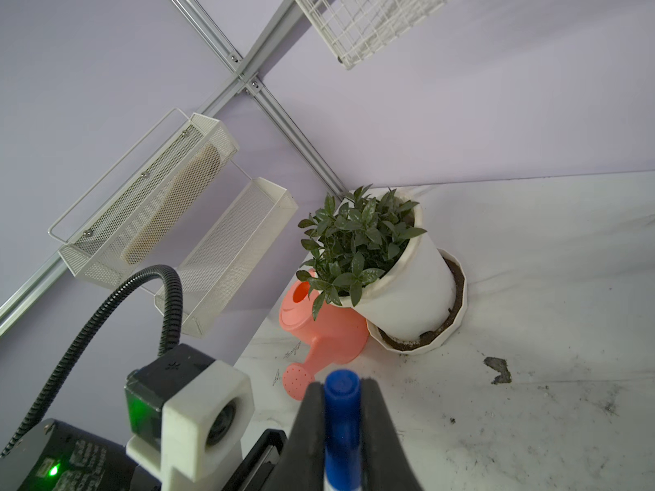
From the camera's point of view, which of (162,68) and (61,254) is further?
(162,68)

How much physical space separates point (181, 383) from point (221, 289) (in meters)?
0.441

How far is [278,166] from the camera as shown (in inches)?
28.48

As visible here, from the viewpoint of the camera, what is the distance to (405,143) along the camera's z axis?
521 millimetres

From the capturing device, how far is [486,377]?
0.301 m

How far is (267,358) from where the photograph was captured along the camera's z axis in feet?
1.974

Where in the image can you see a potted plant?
[360, 246]

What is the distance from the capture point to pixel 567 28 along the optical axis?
258 mm

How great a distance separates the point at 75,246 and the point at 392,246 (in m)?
0.572

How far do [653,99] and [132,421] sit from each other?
0.477 meters

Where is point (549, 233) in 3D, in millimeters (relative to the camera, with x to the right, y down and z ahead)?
(285, -15, 339)

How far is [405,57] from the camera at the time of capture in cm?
38.7

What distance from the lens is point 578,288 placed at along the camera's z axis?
28.7 cm

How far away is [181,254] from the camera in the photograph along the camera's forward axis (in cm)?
62.8

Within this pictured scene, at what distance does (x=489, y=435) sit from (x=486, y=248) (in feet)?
0.721

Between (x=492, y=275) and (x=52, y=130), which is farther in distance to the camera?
(x=52, y=130)

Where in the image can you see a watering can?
(317,327)

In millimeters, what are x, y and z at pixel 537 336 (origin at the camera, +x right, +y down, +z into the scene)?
(227, 91, 289)

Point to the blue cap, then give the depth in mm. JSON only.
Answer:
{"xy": [342, 425], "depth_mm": 84}

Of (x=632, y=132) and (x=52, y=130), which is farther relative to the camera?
(x=52, y=130)
